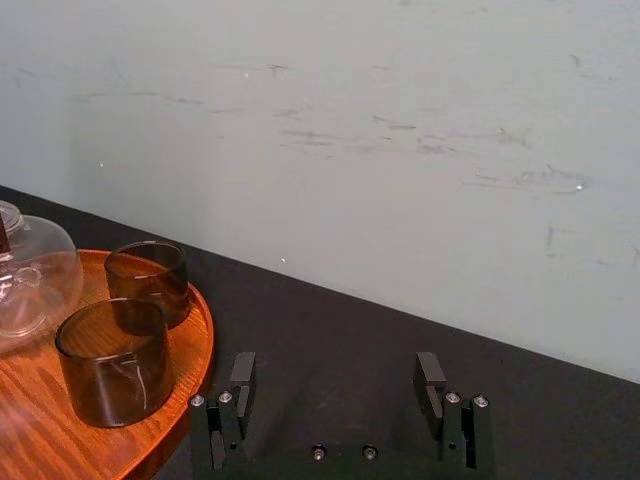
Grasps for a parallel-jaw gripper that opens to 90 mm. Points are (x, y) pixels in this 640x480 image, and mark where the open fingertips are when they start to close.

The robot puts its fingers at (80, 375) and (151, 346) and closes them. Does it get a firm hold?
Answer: No

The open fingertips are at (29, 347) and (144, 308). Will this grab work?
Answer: No

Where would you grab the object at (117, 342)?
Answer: [[41, 376], [182, 340]]

